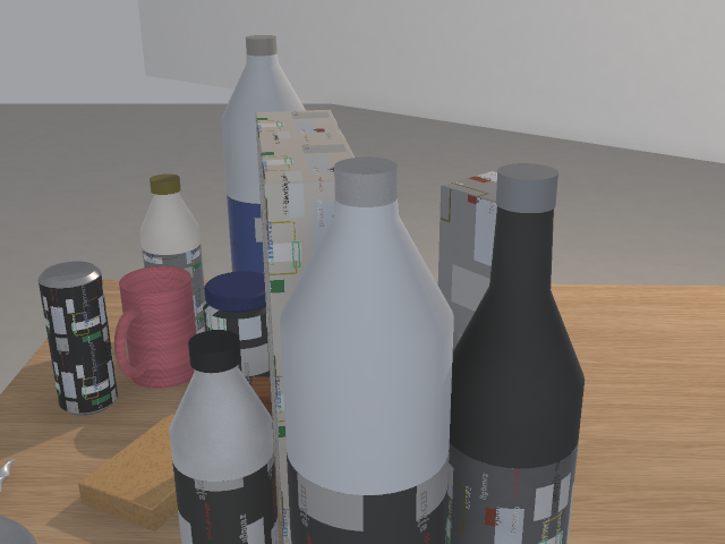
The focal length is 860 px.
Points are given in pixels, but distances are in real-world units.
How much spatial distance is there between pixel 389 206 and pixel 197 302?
533 millimetres

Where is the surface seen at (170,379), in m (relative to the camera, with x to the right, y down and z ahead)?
(-0.185, 0.103, 0.824)

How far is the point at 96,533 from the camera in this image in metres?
0.632

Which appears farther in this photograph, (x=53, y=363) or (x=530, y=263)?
(x=53, y=363)

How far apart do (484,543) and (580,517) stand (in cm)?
19.8

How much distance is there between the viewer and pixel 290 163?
502mm

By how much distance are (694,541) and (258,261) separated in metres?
0.478

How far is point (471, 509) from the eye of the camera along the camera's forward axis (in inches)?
18.59

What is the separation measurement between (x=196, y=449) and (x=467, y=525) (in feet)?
0.528

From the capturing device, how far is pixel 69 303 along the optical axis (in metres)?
0.734

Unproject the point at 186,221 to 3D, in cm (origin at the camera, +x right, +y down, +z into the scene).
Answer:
(-17.8, -5.1, 86.5)

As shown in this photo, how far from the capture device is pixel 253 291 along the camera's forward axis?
0.787 meters

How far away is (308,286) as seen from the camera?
0.412 m

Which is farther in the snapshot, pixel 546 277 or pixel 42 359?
pixel 42 359

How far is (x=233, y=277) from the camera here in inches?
32.25

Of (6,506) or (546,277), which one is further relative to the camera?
(6,506)

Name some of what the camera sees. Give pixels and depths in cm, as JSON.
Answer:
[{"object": "mug", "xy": [155, 326], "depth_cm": 80.0}, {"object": "bottle", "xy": [367, 376], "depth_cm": 39.8}]

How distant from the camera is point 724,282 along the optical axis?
8.541ft
